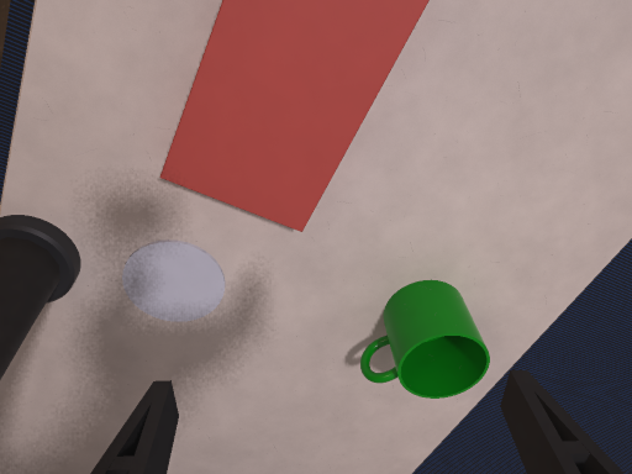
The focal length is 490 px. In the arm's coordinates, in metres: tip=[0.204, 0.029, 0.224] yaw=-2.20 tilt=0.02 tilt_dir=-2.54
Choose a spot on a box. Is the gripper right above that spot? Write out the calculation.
Box: at (284, 99)
Where the gripper would land: (302, 87)
Offset right in the image ≈ -0.014 m
Offset up in the image ≈ -0.009 m
Image right, in the arm's axes = (cos(yaw), sin(yaw)) = (cos(-2.20), sin(-2.20)) = (-0.589, -0.808)
Image up, in the arm's axes = (-sin(yaw), cos(yaw)) = (0.808, -0.589)
Move = offset right × image right + offset up × image up = -0.014 × (-0.589, -0.808) + (-0.009) × (0.808, -0.589) = (0.001, 0.017) m
Target = tip + move = (0.204, 0.029) + (0.001, 0.017) = (0.205, 0.046) m
Distance to move = √(0.001² + 0.017²) = 0.017 m
Lined up (within 0.02 m)? 0.017 < 0.02, so yes
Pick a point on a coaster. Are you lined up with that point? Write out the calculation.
Coaster: at (173, 280)
Where the gripper would land: (302, 87)
Offset right in the image ≈ -0.129 m
Offset up in the image ≈ -0.197 m
Image right, in the arm's axes = (cos(yaw), sin(yaw)) = (cos(-2.20), sin(-2.20)) = (-0.589, -0.808)
Image up, in the arm's axes = (-sin(yaw), cos(yaw)) = (0.808, -0.589)
Move = offset right × image right + offset up × image up = -0.129 × (-0.589, -0.808) + (-0.197) × (0.808, -0.589) = (-0.083, 0.220) m
Target = tip + move = (0.204, 0.029) + (-0.083, 0.220) = (0.121, 0.249) m
Distance to move = √((-0.083)² + 0.220²) = 0.235 m
Lined up (within 0.02 m)? 0.235 ≥ 0.02, so no
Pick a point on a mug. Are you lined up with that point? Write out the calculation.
Mug: at (436, 357)
Where the gripper would land: (302, 87)
Offset right in the image ≈ 0.141 m
Offset up in the image ≈ -0.292 m
Image right, in the arm's axes = (cos(yaw), sin(yaw)) = (cos(-2.20), sin(-2.20)) = (-0.589, -0.808)
Image up, in the arm's axes = (-sin(yaw), cos(yaw)) = (0.808, -0.589)
Move = offset right × image right + offset up × image up = 0.141 × (-0.589, -0.808) + (-0.292) × (0.808, -0.589) = (-0.319, 0.058) m
Target = tip + move = (0.204, 0.029) + (-0.319, 0.058) = (-0.115, 0.087) m
Distance to move = √((-0.319)² + 0.058²) = 0.324 m
Lined up (within 0.02 m)? 0.324 ≥ 0.02, so no
